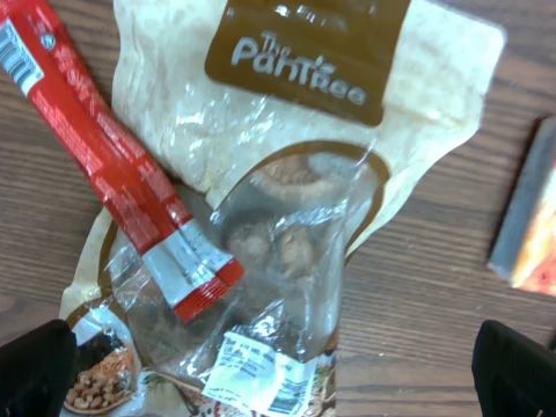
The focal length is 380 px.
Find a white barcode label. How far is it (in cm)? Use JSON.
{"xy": [4, 44], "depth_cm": 15.4}
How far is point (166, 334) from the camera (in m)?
0.164
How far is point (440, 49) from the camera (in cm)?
15.9
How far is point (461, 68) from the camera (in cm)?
16.0
